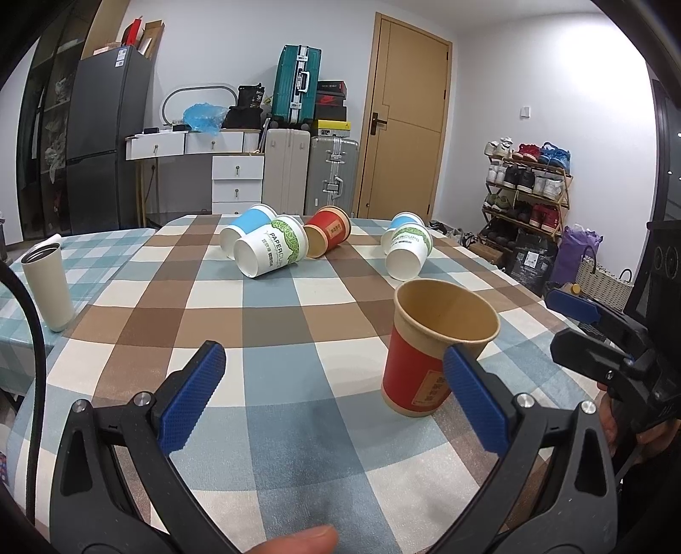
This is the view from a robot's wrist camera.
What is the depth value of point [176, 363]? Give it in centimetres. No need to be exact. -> 18
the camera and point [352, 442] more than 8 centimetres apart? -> yes
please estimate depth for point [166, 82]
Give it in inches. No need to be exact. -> 56
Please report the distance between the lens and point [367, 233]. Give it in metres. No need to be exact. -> 0.59
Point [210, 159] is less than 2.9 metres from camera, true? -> yes
